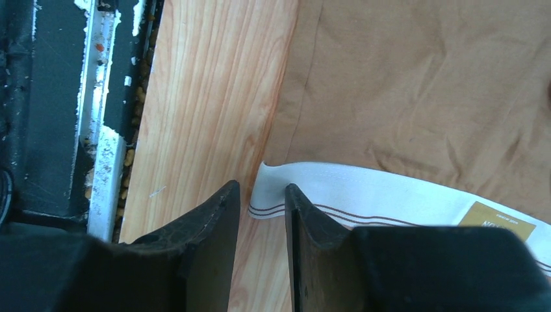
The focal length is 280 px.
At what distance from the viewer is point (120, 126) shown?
5.26 inches

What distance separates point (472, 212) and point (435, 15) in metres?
0.12

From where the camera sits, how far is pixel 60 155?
0.13 metres

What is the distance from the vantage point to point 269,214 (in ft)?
0.53

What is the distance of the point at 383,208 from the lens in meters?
0.17

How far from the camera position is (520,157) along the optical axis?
0.558 feet

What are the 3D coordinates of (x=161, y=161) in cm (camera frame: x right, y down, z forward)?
(-5.7, 0.4, 14.1)

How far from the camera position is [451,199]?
174mm

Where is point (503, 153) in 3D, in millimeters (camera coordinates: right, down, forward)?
(141, -1, 169)

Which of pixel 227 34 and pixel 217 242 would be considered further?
pixel 227 34

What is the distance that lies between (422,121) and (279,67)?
8.7 cm

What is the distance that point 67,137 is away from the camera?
131mm

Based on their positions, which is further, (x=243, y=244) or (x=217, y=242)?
(x=243, y=244)

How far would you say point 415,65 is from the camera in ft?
0.48

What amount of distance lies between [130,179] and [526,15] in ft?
0.74

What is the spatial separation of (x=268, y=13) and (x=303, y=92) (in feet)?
0.13

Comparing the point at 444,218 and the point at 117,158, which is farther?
the point at 444,218
